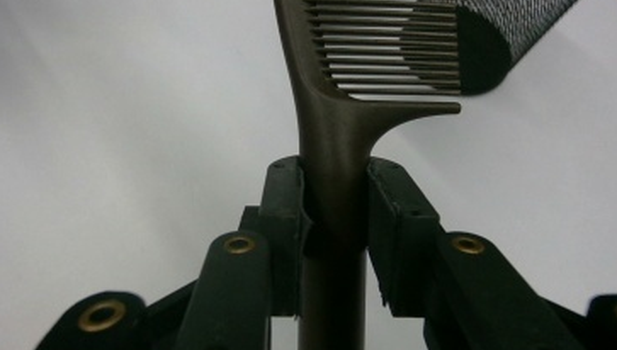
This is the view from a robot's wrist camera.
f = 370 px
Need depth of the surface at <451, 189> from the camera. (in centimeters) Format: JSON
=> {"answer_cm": 23.0}
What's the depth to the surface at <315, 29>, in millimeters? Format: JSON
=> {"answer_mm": 80}
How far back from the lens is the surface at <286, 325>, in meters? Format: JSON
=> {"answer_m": 0.191}
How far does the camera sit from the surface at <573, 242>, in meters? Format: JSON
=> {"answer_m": 0.225}
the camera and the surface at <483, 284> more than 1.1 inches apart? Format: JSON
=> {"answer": true}
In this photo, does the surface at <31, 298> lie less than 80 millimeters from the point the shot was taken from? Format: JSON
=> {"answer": false}
